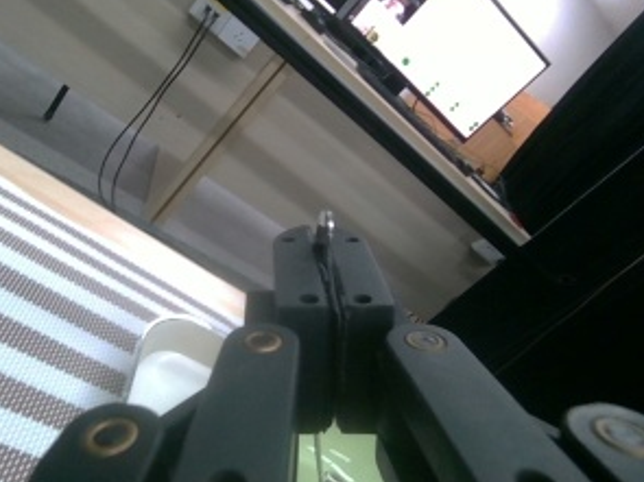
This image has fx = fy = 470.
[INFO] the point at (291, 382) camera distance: 0.06 m.
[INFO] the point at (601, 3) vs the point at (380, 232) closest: The point at (380, 232).
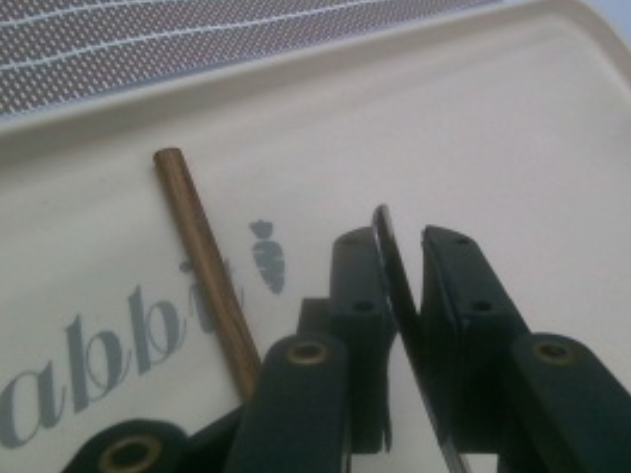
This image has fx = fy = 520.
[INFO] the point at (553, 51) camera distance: 0.25 m.
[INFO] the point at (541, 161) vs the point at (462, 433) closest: The point at (462, 433).
